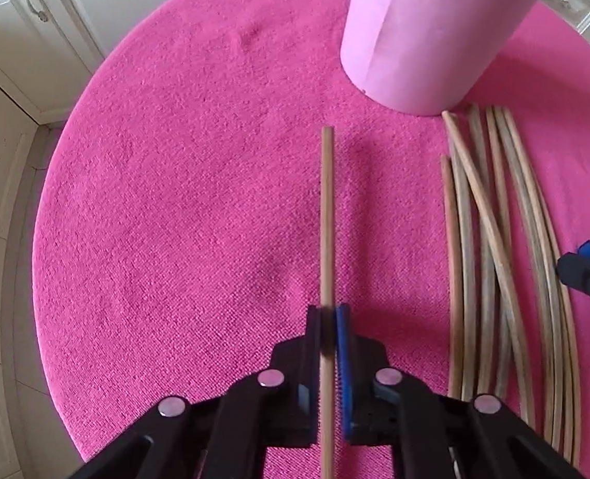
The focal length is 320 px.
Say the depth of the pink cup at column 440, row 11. 88 mm.
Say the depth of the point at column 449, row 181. 141 mm.
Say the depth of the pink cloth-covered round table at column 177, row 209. 140 mm.
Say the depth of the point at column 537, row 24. 186 mm.
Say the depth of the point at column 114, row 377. 123 mm.
